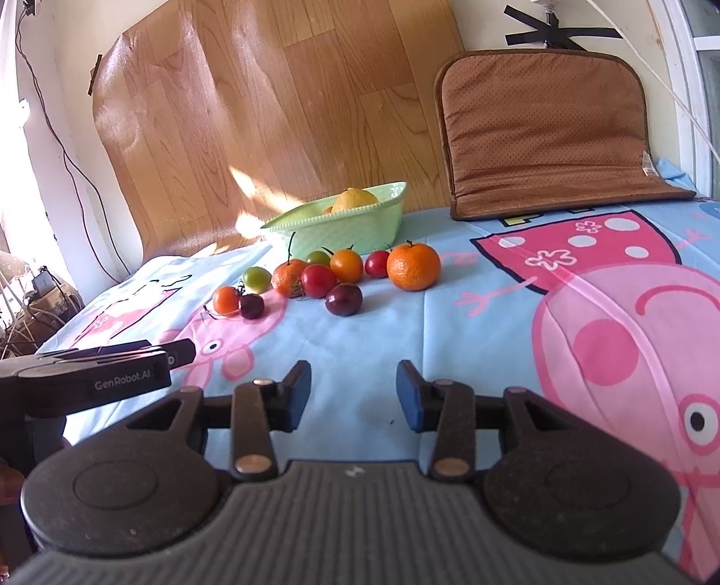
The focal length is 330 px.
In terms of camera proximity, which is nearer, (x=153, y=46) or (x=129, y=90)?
(x=153, y=46)

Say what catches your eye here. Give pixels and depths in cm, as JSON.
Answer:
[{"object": "green tomato", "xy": [257, 279], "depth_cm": 34.1}, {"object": "red tomato", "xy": [318, 280], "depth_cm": 28.7}, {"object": "big orange", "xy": [413, 267], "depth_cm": 24.9}, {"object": "orange tomato", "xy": [226, 300], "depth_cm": 30.7}, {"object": "brown cushion", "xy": [546, 135], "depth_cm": 41.8}, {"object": "dark cherry", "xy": [343, 299], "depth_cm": 24.8}]

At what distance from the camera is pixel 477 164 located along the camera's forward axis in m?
0.468

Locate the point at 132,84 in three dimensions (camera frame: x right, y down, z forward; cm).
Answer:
(-46.5, -43.4, 49.8)

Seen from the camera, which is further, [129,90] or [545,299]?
[129,90]

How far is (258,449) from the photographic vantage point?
62 millimetres

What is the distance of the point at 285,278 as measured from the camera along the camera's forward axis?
12.04 inches

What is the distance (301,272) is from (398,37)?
0.384m

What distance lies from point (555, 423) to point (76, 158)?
1019mm

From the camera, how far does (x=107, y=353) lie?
151 millimetres

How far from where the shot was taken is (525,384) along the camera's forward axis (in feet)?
0.476

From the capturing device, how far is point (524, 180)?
0.450m

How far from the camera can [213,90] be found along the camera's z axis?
49.7 centimetres

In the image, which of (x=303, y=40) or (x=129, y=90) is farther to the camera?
(x=129, y=90)

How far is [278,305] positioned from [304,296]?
0.086 ft

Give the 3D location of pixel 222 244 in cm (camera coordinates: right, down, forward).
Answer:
(-25.8, -8.9, 63.5)

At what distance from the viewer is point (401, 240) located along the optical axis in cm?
38.2

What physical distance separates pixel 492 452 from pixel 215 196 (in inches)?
25.56
